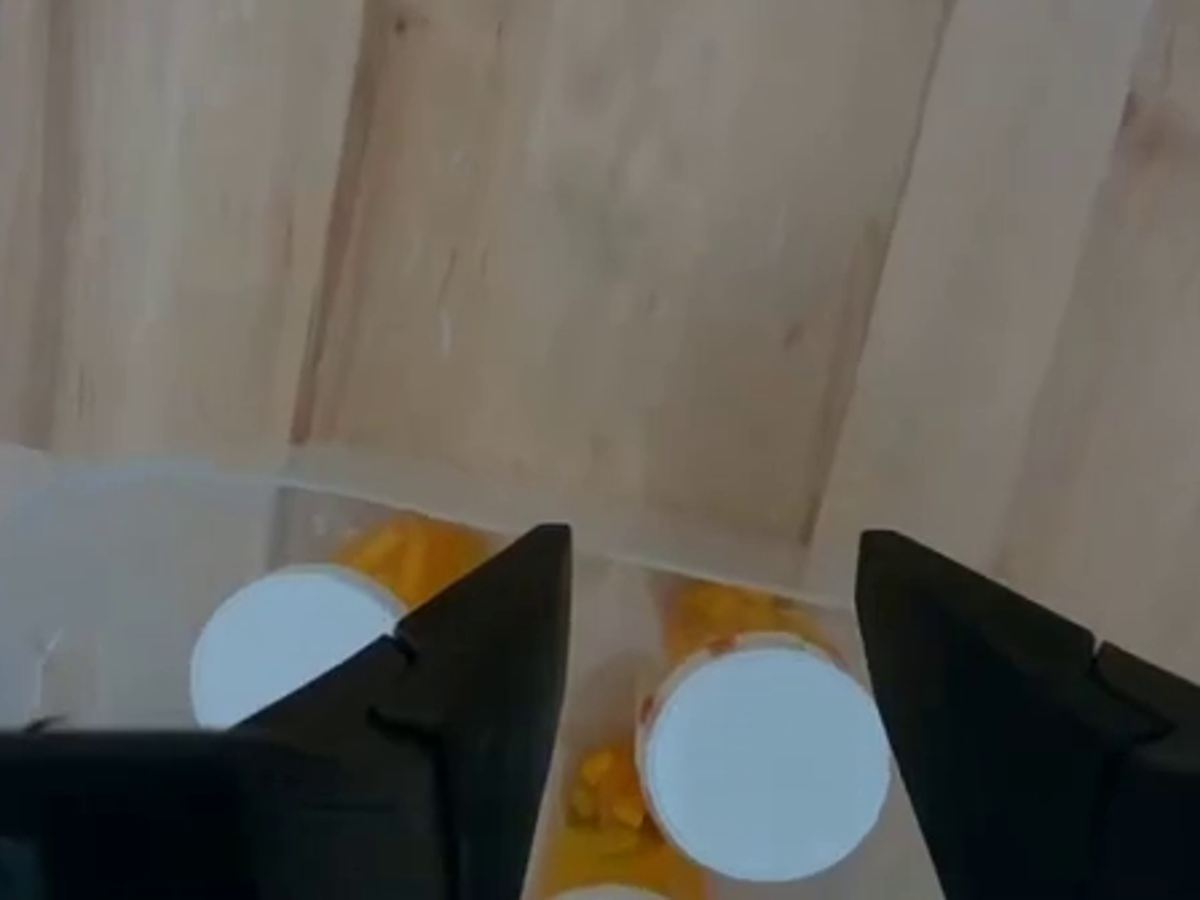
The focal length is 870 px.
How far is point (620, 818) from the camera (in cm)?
21.8
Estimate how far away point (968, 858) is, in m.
0.079
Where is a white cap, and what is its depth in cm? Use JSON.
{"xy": [301, 620], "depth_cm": 15.9}
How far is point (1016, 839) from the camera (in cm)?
7.1
